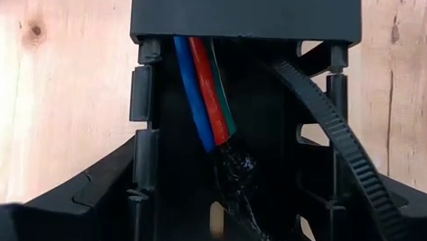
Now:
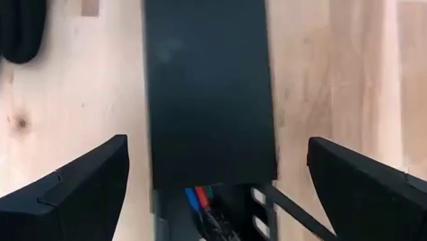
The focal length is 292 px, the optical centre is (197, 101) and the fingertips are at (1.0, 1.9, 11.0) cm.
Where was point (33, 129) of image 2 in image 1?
[49, 38]
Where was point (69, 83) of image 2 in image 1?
out of view
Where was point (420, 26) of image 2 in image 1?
out of view
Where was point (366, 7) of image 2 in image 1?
out of view
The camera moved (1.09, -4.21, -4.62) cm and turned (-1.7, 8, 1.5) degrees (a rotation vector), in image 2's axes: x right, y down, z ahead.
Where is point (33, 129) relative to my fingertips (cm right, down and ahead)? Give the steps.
Match in image 1: (49, 38)
Lens distortion: small
With the camera's turn undone = (49, 38) rotated by (1.7, -8, -1.5) degrees = (-10, 28)
Shift in y = 28 - 129 = -101 px
Pixels from centre = 28 - 101 = -73 px
Depth = (focal length * move down - pixels from centre * move ahead) / shift = (292 * (-4.21) - (-73) * (-4.62)) / (-101) = (-1229.32 - 337.26) / (-101) = -1566.58 / (-101) = 15.5 cm
Right of the camera = (x - centre x) * depth / focal length = (33 - 197) * 15.5 / 292 = -8.7 cm
Down from the camera = (y - centre y) * depth / focal length = (129 - 101) * 15.5 / 292 = 1.5 cm
Offset = (right, down, depth) - fingertips = (-8.7, 1.5, 15.5) - (1.0, 1.9, 11.0) = (-9.7, -0.4, 4.5) cm
Between the fingers? no
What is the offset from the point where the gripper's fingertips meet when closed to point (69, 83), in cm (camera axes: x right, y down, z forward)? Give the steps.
Match in image 1: out of view, so can't triangulate
Depth by eye ≈ 15.6 cm
Right of the camera = (x - centre x) * depth / focal length = (69 - 197) * 15.6 / 292 = -6.8 cm
Down from the camera = (y - centre y) * depth / focal length = (83 - 101) * 15.6 / 292 = -1.0 cm
Offset = (right, down, depth) - fingertips = (-6.8, -1.0, 15.6) - (1.0, 1.9, 11.0) = (-7.8, -2.9, 4.6) cm
Between the fingers? no
